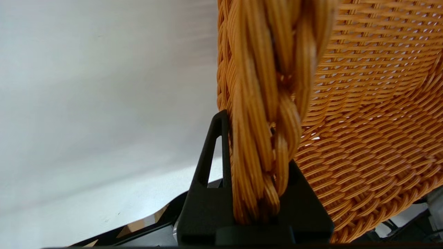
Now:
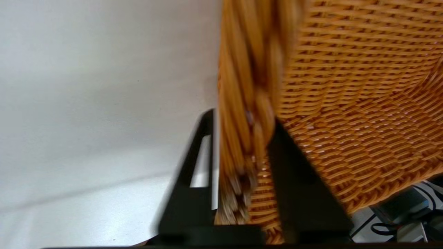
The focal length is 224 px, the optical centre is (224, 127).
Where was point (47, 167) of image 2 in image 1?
[32, 136]
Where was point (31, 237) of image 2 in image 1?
[37, 209]
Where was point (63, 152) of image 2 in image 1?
[43, 119]
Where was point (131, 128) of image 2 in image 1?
[105, 90]
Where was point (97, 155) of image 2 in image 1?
[78, 122]
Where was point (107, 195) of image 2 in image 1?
[100, 166]
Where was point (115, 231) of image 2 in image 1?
[118, 205]
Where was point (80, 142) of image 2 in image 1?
[58, 108]
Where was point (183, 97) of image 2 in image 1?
[152, 52]
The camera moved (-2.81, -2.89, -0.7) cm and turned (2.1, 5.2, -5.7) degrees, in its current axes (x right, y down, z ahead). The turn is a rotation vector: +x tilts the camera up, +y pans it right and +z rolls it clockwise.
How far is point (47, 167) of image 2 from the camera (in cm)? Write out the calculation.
Match in image 1: (32, 136)
Lens distortion: small
Corrected for the turn = (32, 136) rotated by (-2.1, -5.2, 5.7) degrees = (-7, 123)
Parallax in x = -7 - 47 = -54 px
Pixels from centre = -7 - 224 = -231 px
Depth = (focal length * move right - pixels from centre * move ahead) / parallax = (224 * (-2.81) - (-231) * (-0.7)) / (-54) = (-629.44 - 161.7) / (-54) = -791.14 / (-54) = 14.7 cm
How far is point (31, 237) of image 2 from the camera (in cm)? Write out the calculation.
Match in image 1: (37, 209)
Lens distortion: small
Corrected for the turn = (37, 209) rotated by (-2.1, -5.2, 5.7) degrees = (-12, 204)
Parallax in x = -12 - 31 = -43 px
Pixels from centre = -12 - 224 = -236 px
Depth = (focal length * move right - pixels from centre * move ahead) / parallax = (224 * (-2.81) - (-236) * (-0.7)) / (-43) = (-629.44 - 165.2) / (-43) = -794.64 / (-43) = 18.5 cm
